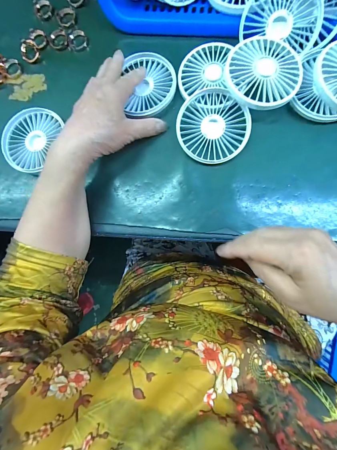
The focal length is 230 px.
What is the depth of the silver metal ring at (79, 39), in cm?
33.0
